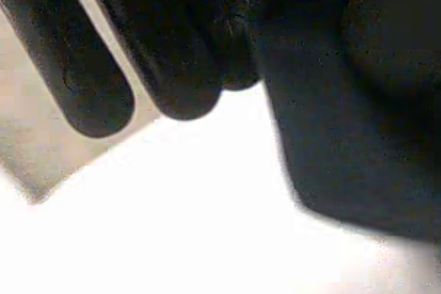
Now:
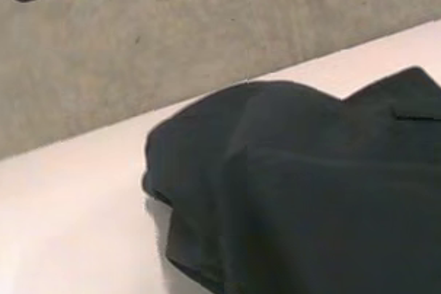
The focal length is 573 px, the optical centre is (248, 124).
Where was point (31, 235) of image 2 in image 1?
[173, 230]
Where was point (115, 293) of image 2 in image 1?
out of view
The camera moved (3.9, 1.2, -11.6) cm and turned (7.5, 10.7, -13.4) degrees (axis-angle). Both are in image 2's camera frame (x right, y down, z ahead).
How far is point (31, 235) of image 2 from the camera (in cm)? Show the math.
Match in image 1: (173, 230)
Lens distortion: small
Without the rotation = (173, 230) rotated by (-7.5, -10.7, 13.4) degrees = (22, 281)
Parallax in y = 281 − 235 = 46 px
Pixels from centre = 281 − 124 = 157 px
Depth = (focal length × move down − pixels from centre × move ahead) / parallax = (573 × 1.2 − 157 × (-11.6)) / 46 = (687.6 − (-1821.2)) / 46 = 2508.8 / 46 = 54.5 cm
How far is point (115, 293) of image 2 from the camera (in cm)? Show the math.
Match in image 1: out of view, so can't triangulate
Depth ≈ 42.1 cm
